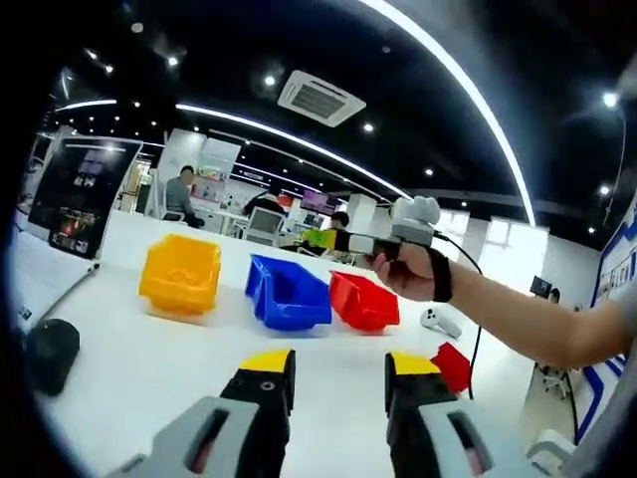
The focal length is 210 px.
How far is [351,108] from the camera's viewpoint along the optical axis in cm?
204.0

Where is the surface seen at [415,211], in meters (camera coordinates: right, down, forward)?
(0.115, -0.064, 0.273)

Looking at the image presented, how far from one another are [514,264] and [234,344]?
5.08 metres

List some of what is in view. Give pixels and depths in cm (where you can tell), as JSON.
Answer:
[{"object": "blue bin", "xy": [290, 293], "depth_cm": 44.0}, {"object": "yellow bin", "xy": [182, 274]}, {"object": "white counter", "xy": [130, 358]}, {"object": "red block", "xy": [453, 364], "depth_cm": 24.4}]

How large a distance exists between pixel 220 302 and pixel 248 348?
0.417ft

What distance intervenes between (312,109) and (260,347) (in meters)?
2.88

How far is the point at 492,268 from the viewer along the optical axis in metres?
3.73

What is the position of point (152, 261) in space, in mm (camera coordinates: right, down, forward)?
(-247, 5, 208)

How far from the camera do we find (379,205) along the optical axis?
631.5 centimetres

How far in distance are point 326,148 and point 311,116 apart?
148.3 cm

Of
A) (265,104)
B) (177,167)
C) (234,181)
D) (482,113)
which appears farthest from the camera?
(234,181)

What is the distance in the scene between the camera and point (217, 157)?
3196mm

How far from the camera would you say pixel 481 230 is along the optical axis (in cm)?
410.6

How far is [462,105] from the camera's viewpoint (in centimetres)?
156.3

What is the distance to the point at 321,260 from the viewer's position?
1.17 m

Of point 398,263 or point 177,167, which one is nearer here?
point 398,263

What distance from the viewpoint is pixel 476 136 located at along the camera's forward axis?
1.98 metres

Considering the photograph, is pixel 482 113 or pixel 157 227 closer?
pixel 157 227
